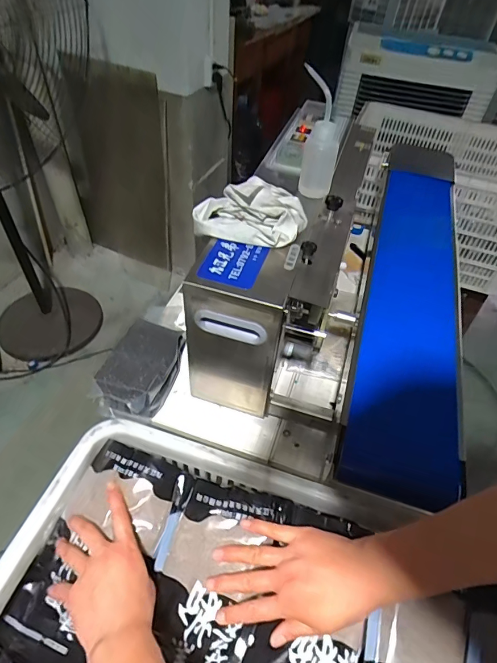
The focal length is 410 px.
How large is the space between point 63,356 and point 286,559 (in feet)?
4.746

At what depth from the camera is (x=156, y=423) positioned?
66.9 centimetres

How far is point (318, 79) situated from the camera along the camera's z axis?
562mm

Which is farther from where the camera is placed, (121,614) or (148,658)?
(121,614)

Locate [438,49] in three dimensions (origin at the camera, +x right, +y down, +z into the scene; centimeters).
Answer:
(78.2, -116.0, 167.5)

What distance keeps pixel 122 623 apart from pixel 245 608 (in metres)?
0.116

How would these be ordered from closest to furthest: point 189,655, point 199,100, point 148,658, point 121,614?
point 148,658, point 121,614, point 189,655, point 199,100

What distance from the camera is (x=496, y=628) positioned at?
38.9 cm

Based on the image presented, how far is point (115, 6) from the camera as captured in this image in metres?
1.185

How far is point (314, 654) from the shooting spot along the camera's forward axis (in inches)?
15.37

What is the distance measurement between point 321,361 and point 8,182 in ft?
5.215

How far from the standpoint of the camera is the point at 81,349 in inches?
64.90

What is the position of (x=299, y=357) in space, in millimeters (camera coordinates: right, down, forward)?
(95, 49, 765)

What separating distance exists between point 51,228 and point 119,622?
186.3cm

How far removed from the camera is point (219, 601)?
418mm

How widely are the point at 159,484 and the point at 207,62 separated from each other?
4.427ft

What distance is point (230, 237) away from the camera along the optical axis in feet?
1.846

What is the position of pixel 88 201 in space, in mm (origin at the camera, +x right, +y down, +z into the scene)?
(-727, -590, 1850)

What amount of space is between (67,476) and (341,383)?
46.5 cm

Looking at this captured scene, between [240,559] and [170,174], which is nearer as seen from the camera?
[240,559]

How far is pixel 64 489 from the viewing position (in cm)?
49.0

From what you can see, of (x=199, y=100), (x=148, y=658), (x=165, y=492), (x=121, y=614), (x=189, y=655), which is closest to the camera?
(x=148, y=658)

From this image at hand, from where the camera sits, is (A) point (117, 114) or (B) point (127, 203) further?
(B) point (127, 203)
